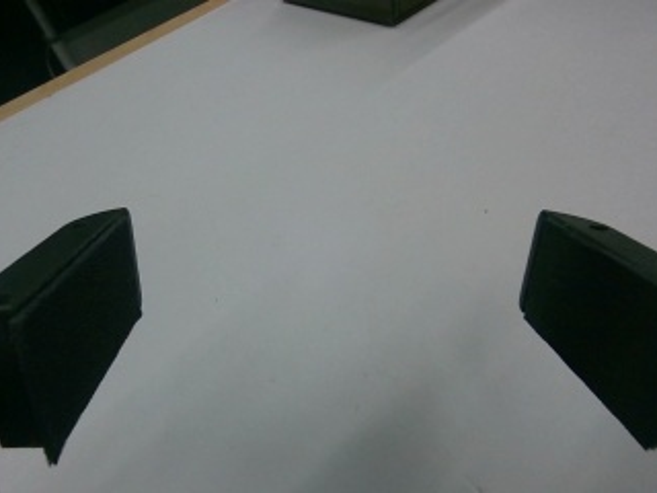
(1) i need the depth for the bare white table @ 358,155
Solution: 22.3cm.
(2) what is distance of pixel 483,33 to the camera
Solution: 28.5cm.
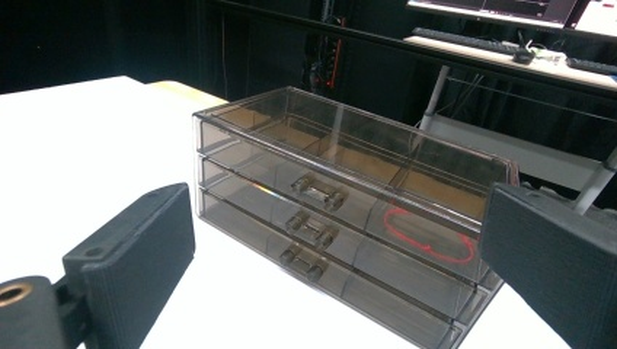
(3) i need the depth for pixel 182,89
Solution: 62.0cm.
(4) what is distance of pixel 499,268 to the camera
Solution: 8.7cm.
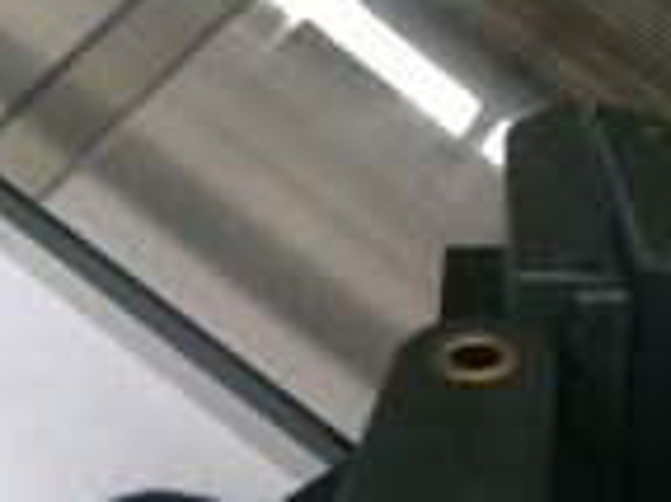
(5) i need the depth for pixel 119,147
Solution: 18.9cm.
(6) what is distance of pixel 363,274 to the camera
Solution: 18.3cm.
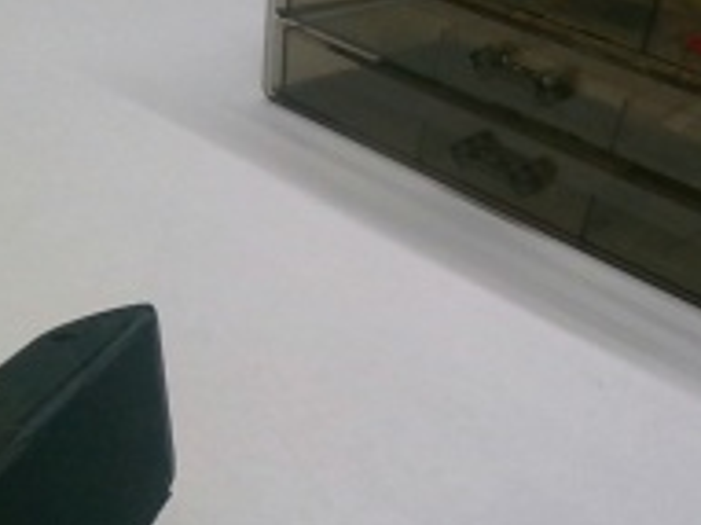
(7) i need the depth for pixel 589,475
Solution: 18.5cm.
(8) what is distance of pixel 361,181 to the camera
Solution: 30.0cm.
